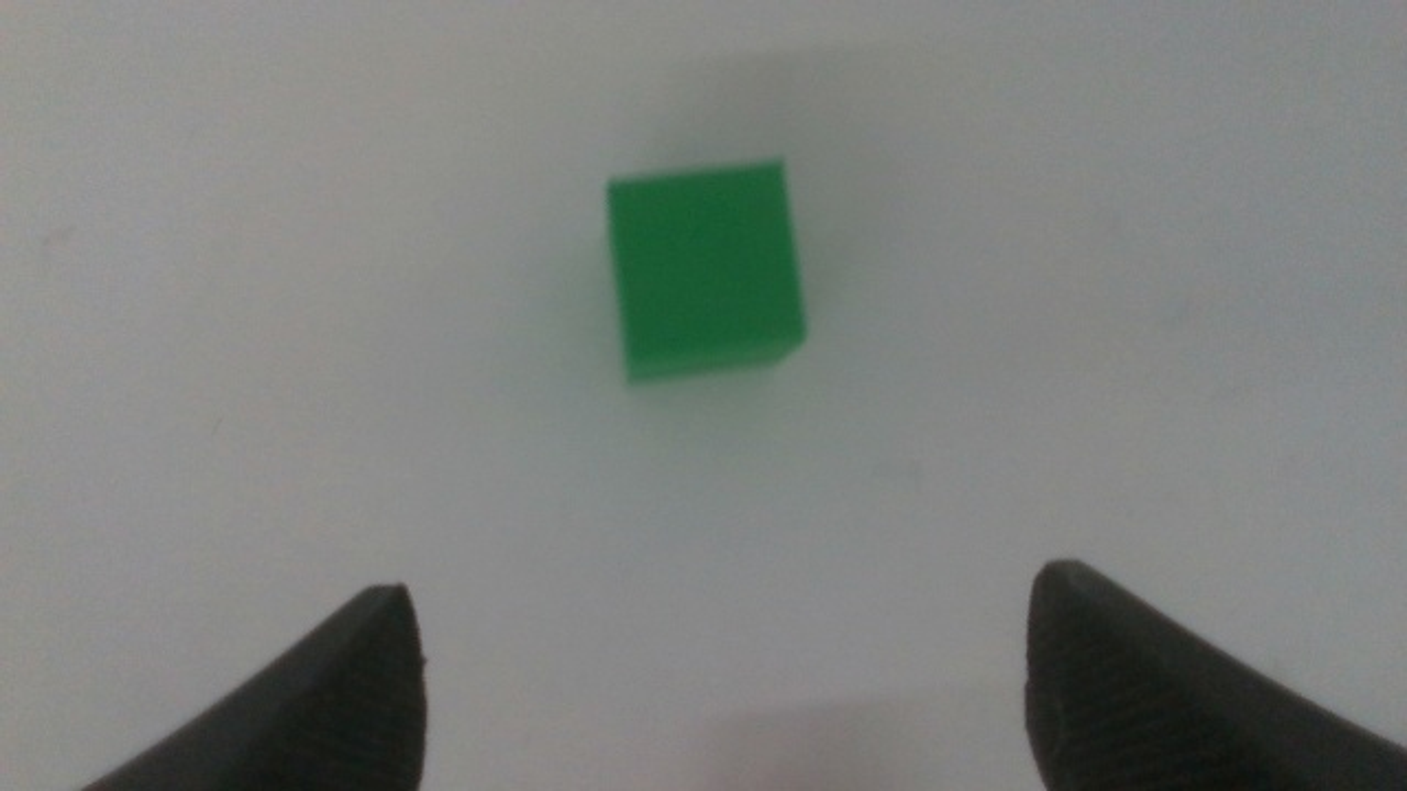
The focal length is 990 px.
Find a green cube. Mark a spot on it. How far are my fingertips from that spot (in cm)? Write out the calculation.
Where the fingertips would meet: pixel (745, 639), depth ≈ 11.9 cm
Green cube: pixel (700, 223), depth ≈ 25.8 cm
Forward = object depth − fingertip depth = 25.8 − 11.9 = 13.9 cm
Right of the fingertips ≈ -0.7 cm
Down from the fingertips ≈ -7.5 cm
Straight-line distance = √(forward² + right² + down²) = √(13.9² + (-0.7)² + (-7.5)²) = 15.8 cm
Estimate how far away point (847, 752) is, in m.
0.305
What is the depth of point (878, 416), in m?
0.318
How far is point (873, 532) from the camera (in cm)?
31.3
